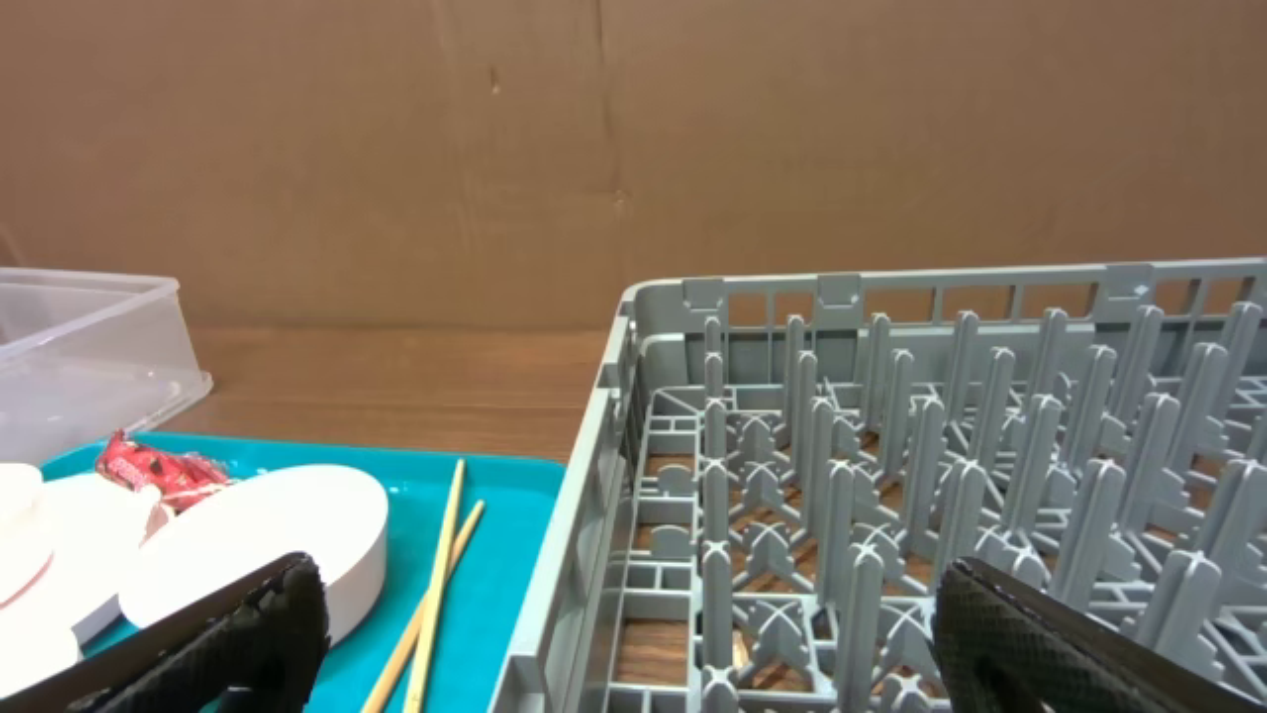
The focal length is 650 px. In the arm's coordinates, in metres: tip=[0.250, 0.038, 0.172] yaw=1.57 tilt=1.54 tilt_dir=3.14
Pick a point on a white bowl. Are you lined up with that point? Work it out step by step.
White bowl: at (309, 508)
Spot straight below the gripper: below the image
Offset right in the image ≈ -0.186 m
Offset up in the image ≈ 0.209 m
Image right, in the arm's axes = (cos(yaw), sin(yaw)) = (cos(1.57), sin(1.57)) = (0.001, 1.000)
Image up, in the arm's axes = (-sin(yaw), cos(yaw)) = (-1.000, 0.001)
Move = offset right * image right + offset up * image up = -0.186 * (0.001, 1.000) + 0.209 * (-1.000, 0.001) = (-0.209, -0.186) m
Target = tip + move = (0.250, 0.038) + (-0.209, -0.186) = (0.041, -0.148) m
Distance to move = sqrt((-0.209)^2 + (-0.186)^2) = 0.280 m
Lined up (within 0.02 m)? 0.280 >= 0.02, so no
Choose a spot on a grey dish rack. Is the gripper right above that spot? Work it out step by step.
Grey dish rack: at (767, 486)
Spot straight below the gripper: below the image
Offset right in the image ≈ 0.068 m
Offset up in the image ≈ 0.227 m
Image right, in the arm's axes = (cos(yaw), sin(yaw)) = (cos(1.57), sin(1.57)) = (0.001, 1.000)
Image up, in the arm's axes = (-sin(yaw), cos(yaw)) = (-1.000, 0.001)
Move = offset right * image right + offset up * image up = 0.068 * (0.001, 1.000) + 0.227 * (-1.000, 0.001) = (-0.227, 0.068) m
Target = tip + move = (0.250, 0.038) + (-0.227, 0.068) = (0.023, 0.106) m
Distance to move = sqrt((-0.227)^2 + 0.068^2) = 0.237 m
Lined up (within 0.02 m)? 0.237 >= 0.02, so no
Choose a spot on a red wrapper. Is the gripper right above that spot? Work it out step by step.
Red wrapper: at (187, 476)
Spot straight below the gripper: below the image
Offset right in the image ≈ -0.280 m
Offset up in the image ≈ 0.246 m
Image right, in the arm's axes = (cos(yaw), sin(yaw)) = (cos(1.57), sin(1.57)) = (0.001, 1.000)
Image up, in the arm's axes = (-sin(yaw), cos(yaw)) = (-1.000, 0.001)
Move = offset right * image right + offset up * image up = -0.280 * (0.001, 1.000) + 0.246 * (-1.000, 0.001) = (-0.246, -0.280) m
Target = tip + move = (0.250, 0.038) + (-0.246, -0.280) = (0.004, -0.242) m
Distance to move = sqrt((-0.246)^2 + (-0.280)^2) = 0.373 m
Lined up (within 0.02 m)? 0.373 >= 0.02, so no
